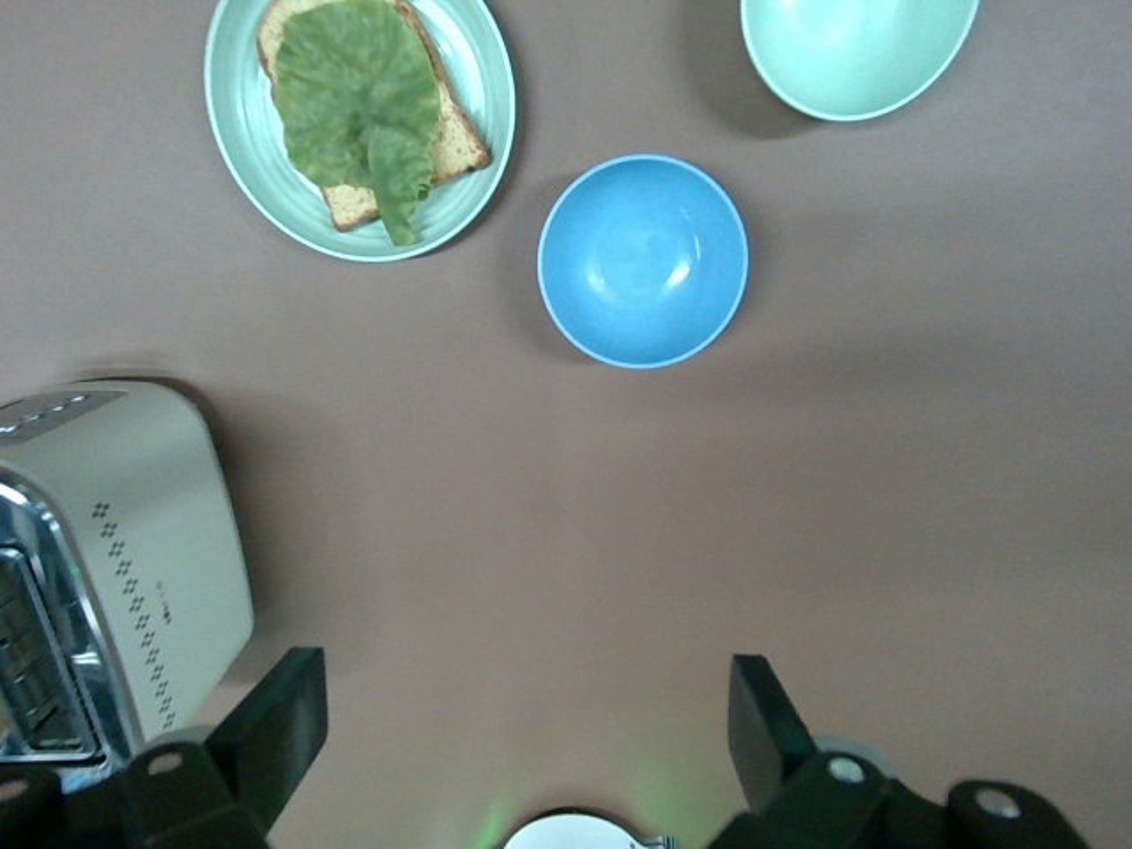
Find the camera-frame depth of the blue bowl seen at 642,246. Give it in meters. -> 0.486 meters
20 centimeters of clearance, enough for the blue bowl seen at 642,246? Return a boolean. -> true
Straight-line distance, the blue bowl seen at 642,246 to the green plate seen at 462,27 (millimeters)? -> 183 millimeters
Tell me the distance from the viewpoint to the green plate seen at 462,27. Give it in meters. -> 0.437 meters
